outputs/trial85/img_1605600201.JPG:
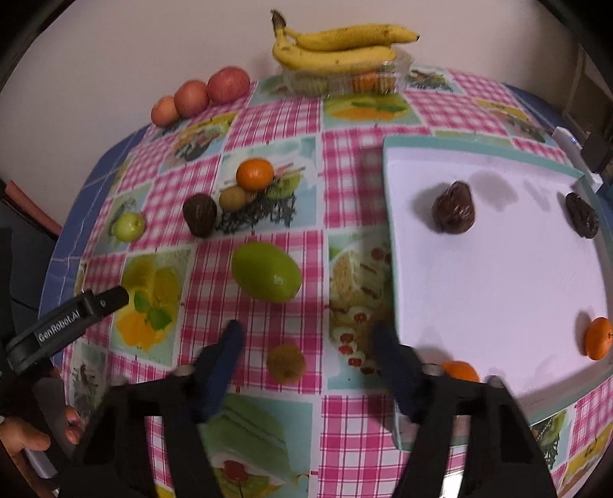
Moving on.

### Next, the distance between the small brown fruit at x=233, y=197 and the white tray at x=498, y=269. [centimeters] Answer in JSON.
{"answer_cm": 22.5}

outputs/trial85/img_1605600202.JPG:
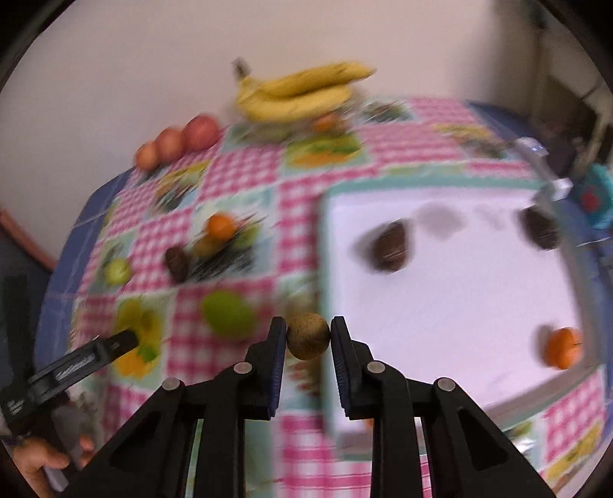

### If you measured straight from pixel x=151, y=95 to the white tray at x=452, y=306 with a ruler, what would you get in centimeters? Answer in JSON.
{"answer_cm": 61.6}

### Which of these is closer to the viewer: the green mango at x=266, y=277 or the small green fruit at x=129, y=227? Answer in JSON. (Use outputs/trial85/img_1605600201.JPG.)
{"answer": "green mango"}

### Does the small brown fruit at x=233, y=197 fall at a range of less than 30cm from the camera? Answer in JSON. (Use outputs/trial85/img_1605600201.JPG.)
{"answer": true}

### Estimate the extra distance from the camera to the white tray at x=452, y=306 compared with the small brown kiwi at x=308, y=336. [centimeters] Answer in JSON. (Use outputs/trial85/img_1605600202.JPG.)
{"answer_cm": 4.4}

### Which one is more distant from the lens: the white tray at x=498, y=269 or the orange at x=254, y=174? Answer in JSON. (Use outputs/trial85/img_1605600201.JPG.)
{"answer": "orange"}

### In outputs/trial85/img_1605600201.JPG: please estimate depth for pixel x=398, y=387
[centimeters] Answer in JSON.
{"answer_cm": 7.8}

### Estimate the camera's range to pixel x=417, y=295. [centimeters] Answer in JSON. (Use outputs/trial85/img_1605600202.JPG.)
{"answer_cm": 17.2}

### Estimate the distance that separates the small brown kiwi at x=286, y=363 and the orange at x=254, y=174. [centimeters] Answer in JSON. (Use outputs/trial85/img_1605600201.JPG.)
{"answer_cm": 15.2}

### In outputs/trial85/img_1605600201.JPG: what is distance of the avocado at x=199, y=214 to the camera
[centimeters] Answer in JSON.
{"answer_cm": 18.9}

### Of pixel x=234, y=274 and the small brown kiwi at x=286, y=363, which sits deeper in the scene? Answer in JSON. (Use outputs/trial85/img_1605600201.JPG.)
{"answer": "pixel x=234, y=274"}

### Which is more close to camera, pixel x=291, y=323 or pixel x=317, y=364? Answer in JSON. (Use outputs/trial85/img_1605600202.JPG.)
{"answer": "pixel x=291, y=323"}

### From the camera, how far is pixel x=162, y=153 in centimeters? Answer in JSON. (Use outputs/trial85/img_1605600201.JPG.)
{"answer_cm": 29.7}

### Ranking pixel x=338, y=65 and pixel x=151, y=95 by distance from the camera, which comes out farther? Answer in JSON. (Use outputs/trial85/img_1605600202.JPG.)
{"answer": "pixel x=151, y=95"}

